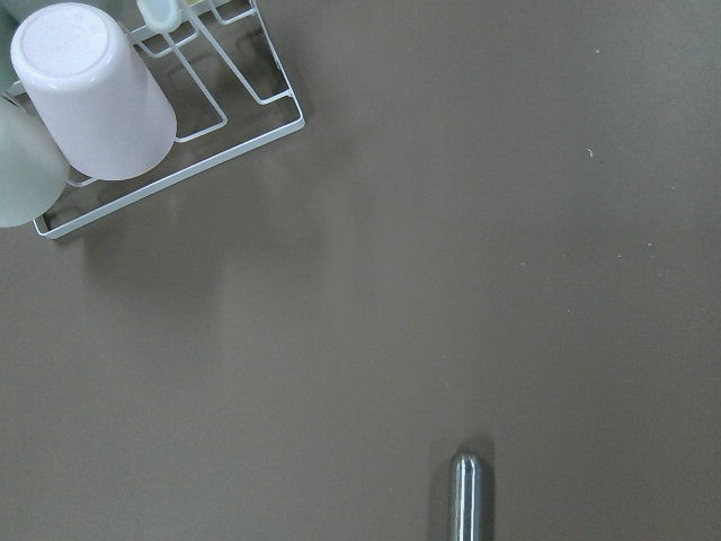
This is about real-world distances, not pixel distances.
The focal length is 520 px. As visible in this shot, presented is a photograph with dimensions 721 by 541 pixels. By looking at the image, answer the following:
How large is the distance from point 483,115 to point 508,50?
6.0cm

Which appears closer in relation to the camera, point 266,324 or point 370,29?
point 266,324

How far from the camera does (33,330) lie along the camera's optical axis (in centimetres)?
41.3

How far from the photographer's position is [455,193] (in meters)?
0.416

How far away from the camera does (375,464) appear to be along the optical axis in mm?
391

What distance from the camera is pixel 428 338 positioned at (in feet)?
1.319

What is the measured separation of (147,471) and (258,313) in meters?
0.145

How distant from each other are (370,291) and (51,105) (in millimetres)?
239

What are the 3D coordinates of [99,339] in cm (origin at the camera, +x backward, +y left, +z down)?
(-41.0, 20.5, 5.2)

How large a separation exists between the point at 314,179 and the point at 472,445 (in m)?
0.239

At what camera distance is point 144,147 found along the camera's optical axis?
32.5 cm

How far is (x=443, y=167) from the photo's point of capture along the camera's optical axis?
16.50 inches

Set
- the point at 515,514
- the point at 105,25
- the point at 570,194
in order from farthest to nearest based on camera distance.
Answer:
1. the point at 570,194
2. the point at 515,514
3. the point at 105,25

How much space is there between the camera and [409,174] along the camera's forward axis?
1.375ft

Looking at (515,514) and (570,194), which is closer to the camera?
(515,514)

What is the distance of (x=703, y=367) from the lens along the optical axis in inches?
15.44

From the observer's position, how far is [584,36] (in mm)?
429

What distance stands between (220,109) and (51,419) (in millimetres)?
272

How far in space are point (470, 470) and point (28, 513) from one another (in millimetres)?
334

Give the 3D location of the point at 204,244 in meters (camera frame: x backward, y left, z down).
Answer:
(-0.417, 0.125, -0.024)

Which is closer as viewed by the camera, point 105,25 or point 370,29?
point 105,25

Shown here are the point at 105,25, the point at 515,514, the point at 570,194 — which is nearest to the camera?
the point at 105,25

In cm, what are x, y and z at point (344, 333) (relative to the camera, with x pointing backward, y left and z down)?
(-40.5, 1.3, 4.6)
